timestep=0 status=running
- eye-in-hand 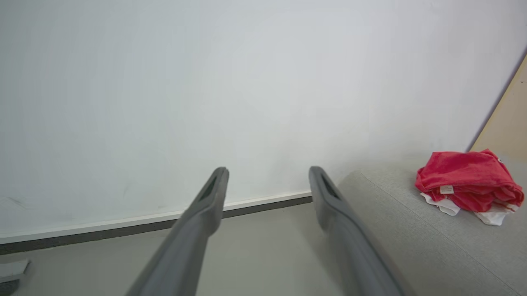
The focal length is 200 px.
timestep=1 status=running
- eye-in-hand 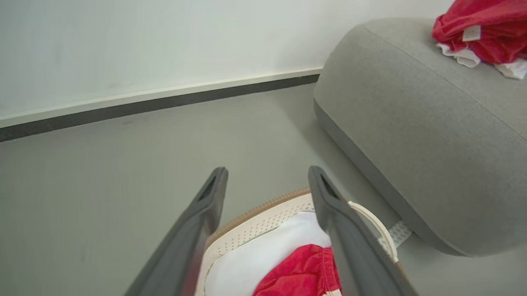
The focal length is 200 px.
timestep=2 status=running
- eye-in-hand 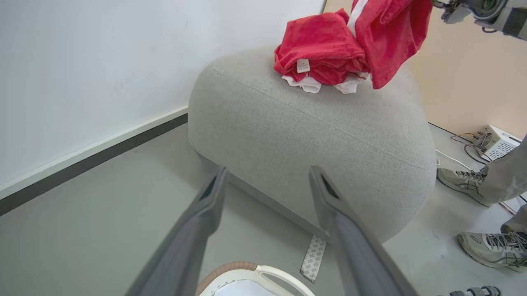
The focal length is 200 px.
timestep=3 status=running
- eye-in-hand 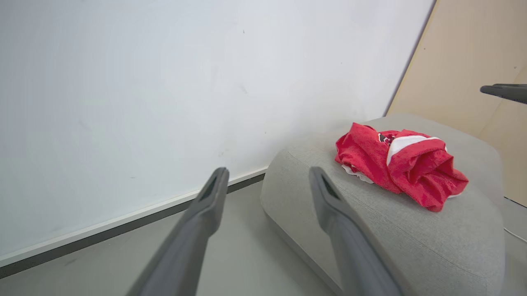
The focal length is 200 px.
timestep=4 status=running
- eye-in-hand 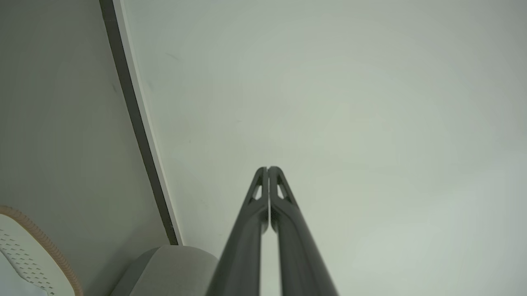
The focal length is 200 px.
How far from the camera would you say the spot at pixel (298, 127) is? 678 mm
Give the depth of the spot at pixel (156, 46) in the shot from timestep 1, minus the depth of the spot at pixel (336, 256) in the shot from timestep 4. -474 mm
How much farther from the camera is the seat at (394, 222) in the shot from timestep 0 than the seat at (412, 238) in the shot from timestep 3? 104 mm
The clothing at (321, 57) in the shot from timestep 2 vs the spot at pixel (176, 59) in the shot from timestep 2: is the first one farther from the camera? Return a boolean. false
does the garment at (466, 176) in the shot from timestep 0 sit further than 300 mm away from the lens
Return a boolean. true
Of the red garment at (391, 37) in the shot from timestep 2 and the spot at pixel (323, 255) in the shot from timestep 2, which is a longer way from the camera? the spot at pixel (323, 255) in the shot from timestep 2
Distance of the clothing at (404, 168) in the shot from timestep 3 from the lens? 387 mm
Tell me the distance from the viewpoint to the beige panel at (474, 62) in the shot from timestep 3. 1008 mm
